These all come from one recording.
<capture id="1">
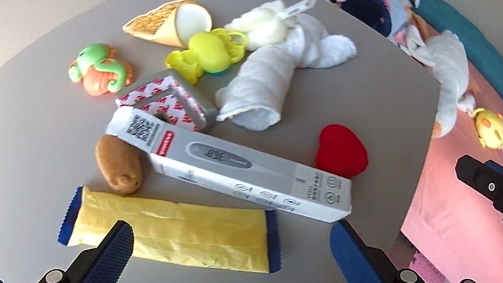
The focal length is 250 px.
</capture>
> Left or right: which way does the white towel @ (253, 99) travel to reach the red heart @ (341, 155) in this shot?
Right.
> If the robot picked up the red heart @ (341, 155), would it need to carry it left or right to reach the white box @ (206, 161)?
Left.
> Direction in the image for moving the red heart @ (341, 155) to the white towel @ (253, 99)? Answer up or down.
Up.
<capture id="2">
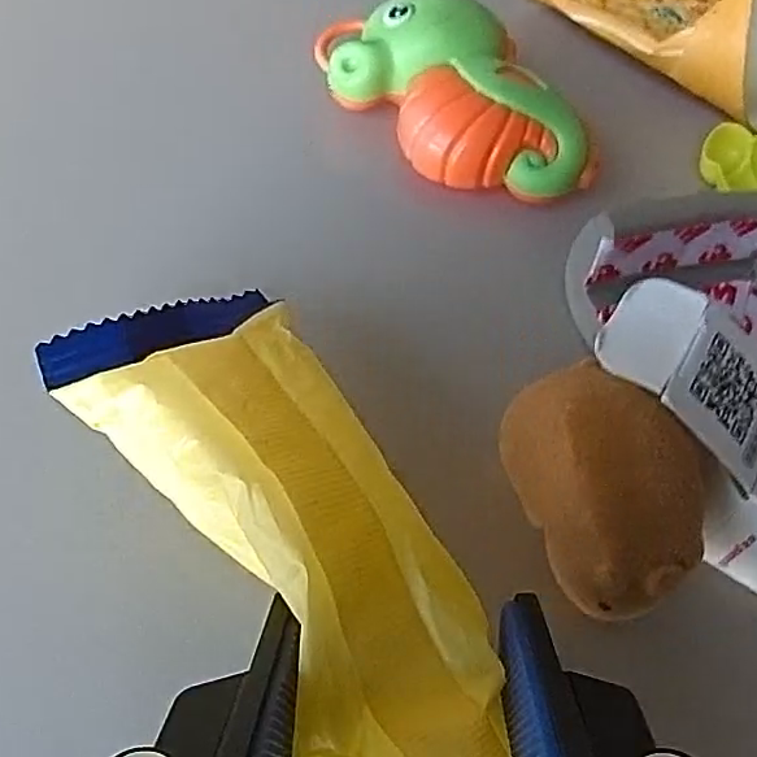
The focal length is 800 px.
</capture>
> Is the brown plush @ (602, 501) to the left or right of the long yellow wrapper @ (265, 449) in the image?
Right.
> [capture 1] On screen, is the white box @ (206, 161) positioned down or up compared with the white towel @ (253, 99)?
Down.
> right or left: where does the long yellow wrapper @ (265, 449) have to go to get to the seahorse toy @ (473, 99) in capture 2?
Right.
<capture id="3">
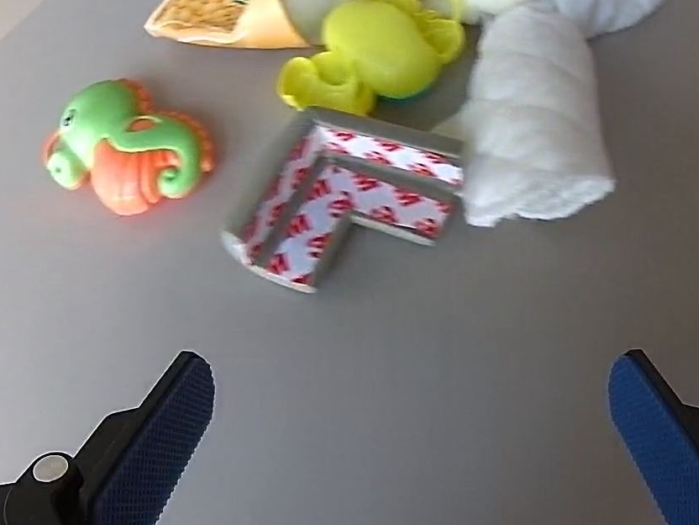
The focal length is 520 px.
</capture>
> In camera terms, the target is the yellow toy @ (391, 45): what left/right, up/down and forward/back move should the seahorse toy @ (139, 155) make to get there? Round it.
Right by 9cm, up by 4cm, forward by 2cm.
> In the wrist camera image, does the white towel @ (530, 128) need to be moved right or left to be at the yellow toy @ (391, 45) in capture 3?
Left.
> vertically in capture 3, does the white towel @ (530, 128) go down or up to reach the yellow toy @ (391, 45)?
Up.
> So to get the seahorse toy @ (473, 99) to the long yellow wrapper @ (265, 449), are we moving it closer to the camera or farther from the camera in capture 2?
Closer.
